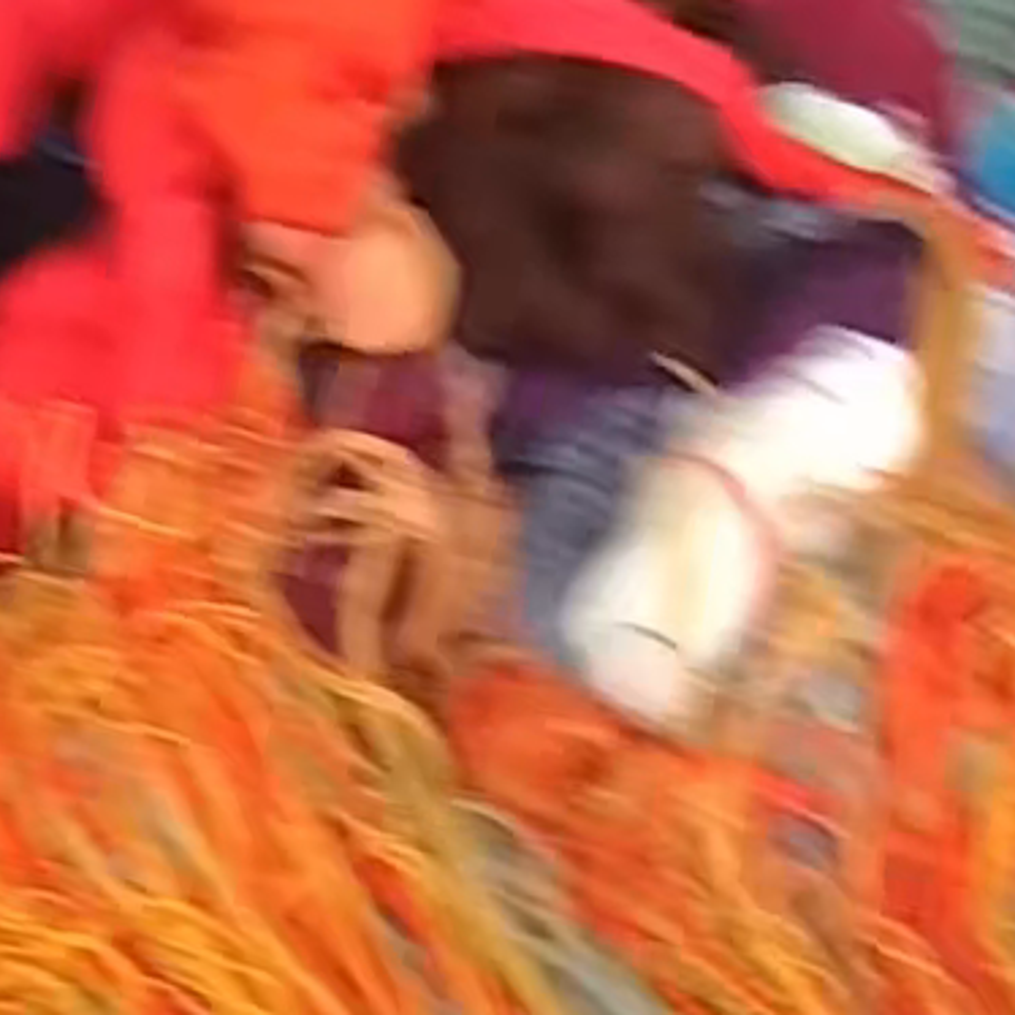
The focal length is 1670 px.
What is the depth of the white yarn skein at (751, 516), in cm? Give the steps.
Edges: (877, 337), (587, 686)
Physical span ≈ 16.2 cm
Span in pixels = √((877 - 587)² + (686 - 337)²) = 454 px
Depth = focal length × physical span / span in pixels = 1670 × 16.2 / 454 = 59.6 cm
